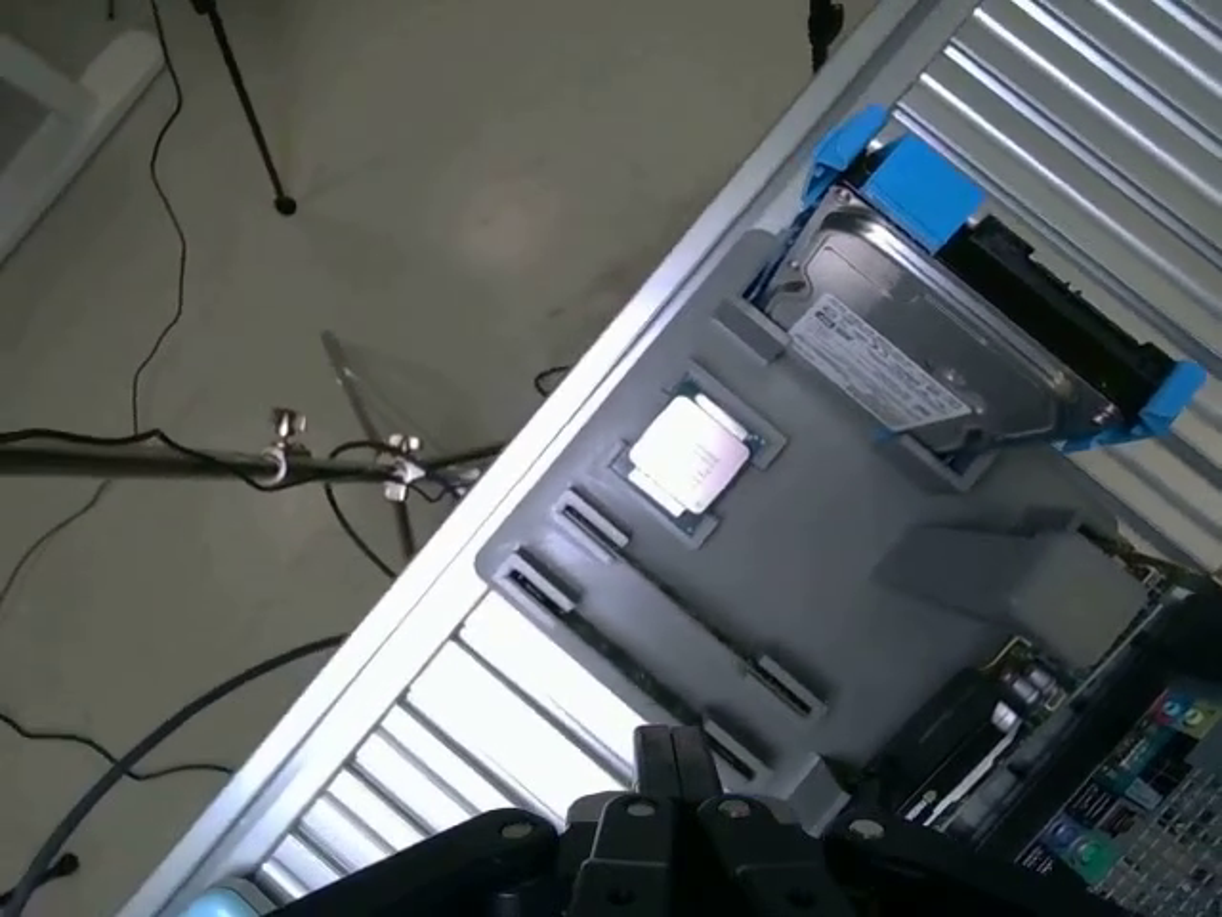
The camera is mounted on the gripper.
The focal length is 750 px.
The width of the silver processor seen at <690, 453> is 43mm.
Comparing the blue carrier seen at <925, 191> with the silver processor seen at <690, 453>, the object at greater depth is the silver processor.
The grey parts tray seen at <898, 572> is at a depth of 318mm.
